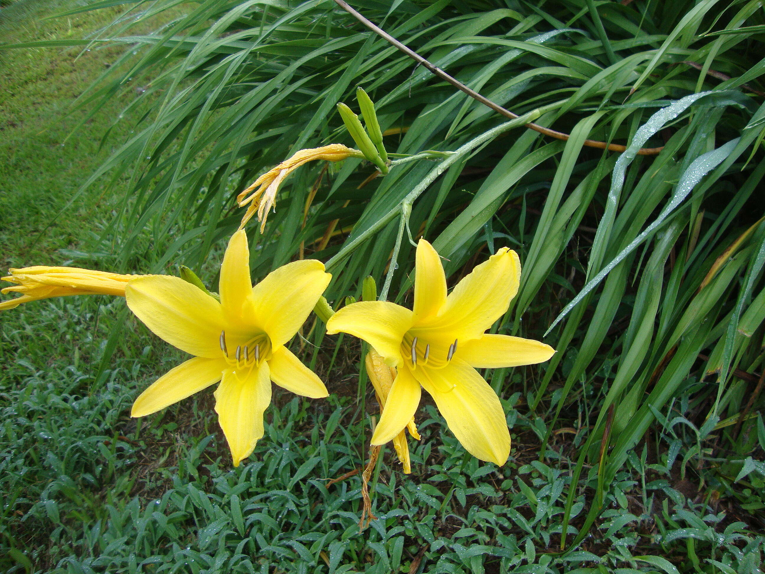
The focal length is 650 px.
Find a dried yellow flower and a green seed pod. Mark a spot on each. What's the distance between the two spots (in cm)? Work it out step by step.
Dried yellow flower: at (279, 173), depth ~ 30.8 cm
Green seed pod: at (371, 121), depth ~ 32.7 cm
Difference in the image plane ~ 5.3 cm
Depth difference = 32.7 - 30.8 = 1.9 cm
Total distance = sqrt(difference in the image plane**2 + depth difference**2) = sqrt(5.3**2 + 1.9**2) = 5.6 cm
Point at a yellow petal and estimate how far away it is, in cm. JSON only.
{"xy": [469, 409], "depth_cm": 29.4}
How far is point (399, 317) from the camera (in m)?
0.29
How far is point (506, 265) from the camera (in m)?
0.29
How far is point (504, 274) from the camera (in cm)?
28.9
